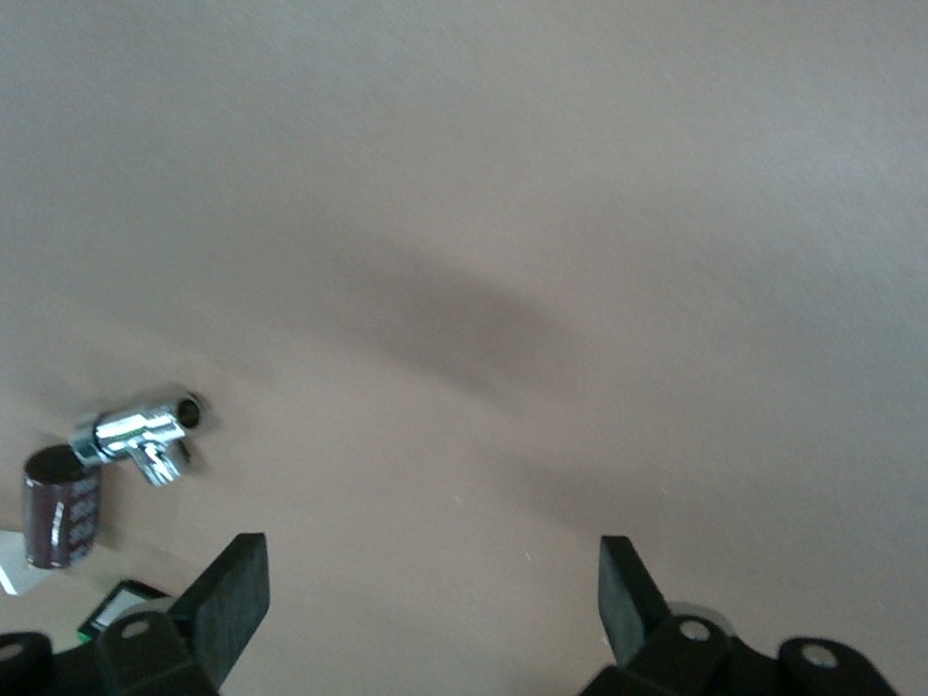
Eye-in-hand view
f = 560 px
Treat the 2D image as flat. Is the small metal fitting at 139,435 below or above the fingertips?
above
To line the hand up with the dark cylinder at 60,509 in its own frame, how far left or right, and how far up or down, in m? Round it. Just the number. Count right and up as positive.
(-0.19, -0.02)
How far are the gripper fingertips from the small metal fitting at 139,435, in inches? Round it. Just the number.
6
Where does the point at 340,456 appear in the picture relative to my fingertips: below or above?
above
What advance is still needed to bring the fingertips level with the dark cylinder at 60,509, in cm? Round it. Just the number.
10
